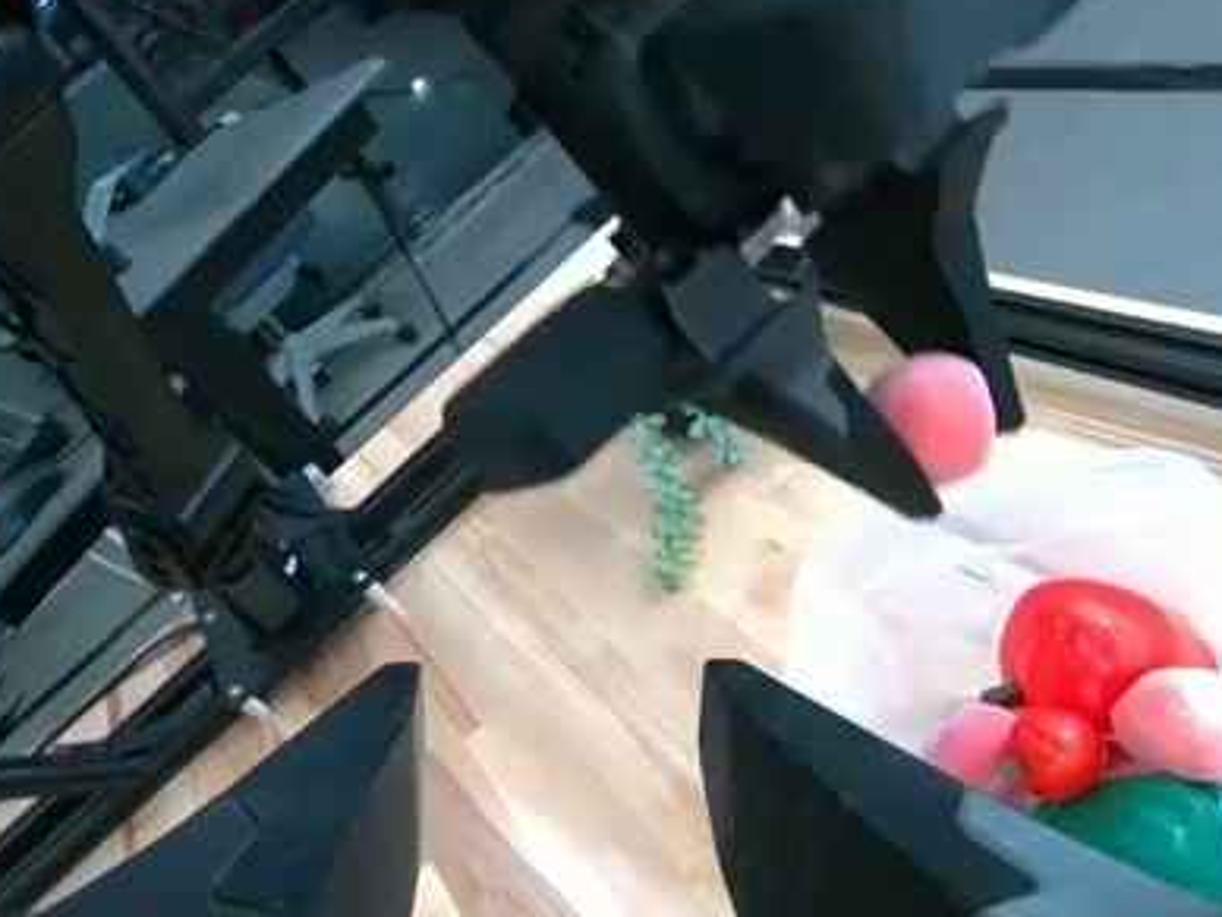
Input: With the gripper opened to 60 mm, will the small pink ball near (933, 395) fit between the fingers?
Output: yes
